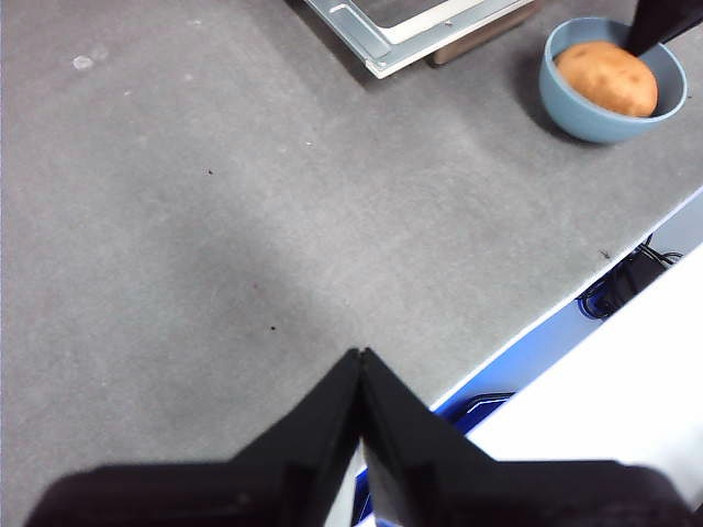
Operator: Which vertical adjustment, up or down in the camera picture, aims the jaws straight at the potato? Return JSON.
Robot: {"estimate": "up"}
Operator: from the fingertips, is the blue bowl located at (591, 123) under 0.78 m away
Return JSON.
Robot: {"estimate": true}
Operator: Is the gripper currently to the right of the potato, so that it must move left? Return JSON.
Robot: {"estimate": false}
Operator: Could you estimate how far the potato is from the camera in m? Round it. Return JSON.
Robot: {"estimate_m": 0.41}
